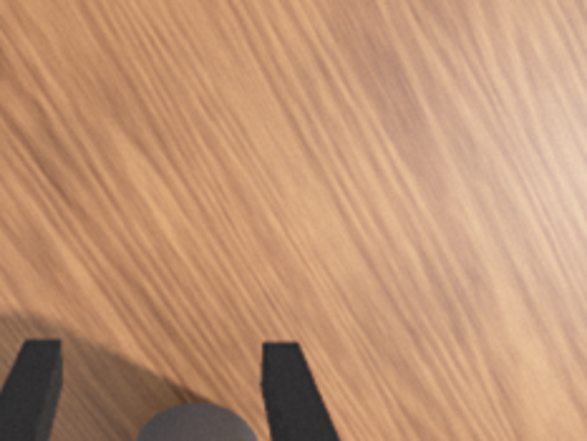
Let me know the depth of the point at (318, 311). Answer in centimeters.
31
Let me know the depth of the point at (233, 364). Answer in centimeters.
31
Let me know the depth of the point at (185, 273). Answer in centimeters.
30
Let me know the depth of the point at (102, 46). Answer in centimeters.
26
